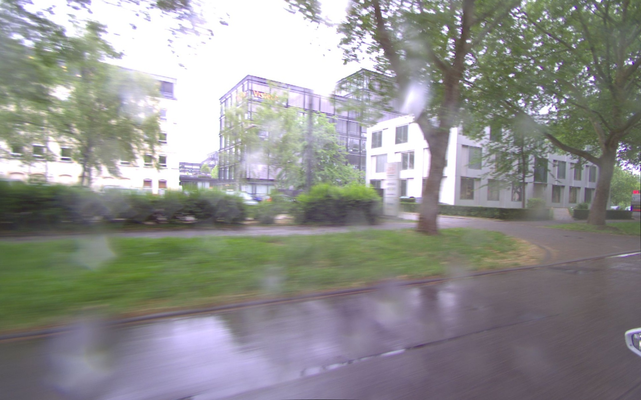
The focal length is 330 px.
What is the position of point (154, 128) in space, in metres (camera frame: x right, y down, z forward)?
(-12.52, -5.28, 24.35)

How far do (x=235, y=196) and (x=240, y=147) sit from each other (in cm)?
2090

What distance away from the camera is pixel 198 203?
503 inches

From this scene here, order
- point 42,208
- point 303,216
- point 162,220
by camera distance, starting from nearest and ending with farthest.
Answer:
point 42,208 < point 162,220 < point 303,216

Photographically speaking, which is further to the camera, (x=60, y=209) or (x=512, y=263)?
(x=60, y=209)

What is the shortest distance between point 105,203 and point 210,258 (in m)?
6.76

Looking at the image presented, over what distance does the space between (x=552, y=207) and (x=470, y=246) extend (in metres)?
34.6

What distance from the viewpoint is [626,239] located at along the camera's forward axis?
14166 millimetres

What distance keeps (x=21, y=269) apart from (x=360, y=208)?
13238mm

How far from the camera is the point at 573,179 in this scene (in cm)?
5045

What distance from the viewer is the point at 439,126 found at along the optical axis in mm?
11553

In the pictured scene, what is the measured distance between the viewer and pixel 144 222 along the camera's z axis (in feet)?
39.9

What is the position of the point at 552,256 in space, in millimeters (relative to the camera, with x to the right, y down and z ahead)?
(6699, 1528, 9618)

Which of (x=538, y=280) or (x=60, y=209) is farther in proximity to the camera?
(x=60, y=209)

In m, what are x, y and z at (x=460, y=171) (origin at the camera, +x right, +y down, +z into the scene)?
(15.50, -3.37, 36.95)

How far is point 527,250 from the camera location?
33.9ft

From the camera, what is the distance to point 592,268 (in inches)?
323

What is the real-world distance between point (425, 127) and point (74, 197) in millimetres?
12246

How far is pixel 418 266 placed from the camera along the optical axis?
730 centimetres

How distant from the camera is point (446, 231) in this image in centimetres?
1241

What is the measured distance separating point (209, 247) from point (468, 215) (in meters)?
20.6

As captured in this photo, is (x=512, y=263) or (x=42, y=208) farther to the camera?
(x=42, y=208)

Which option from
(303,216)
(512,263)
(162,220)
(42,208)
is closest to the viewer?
(512,263)
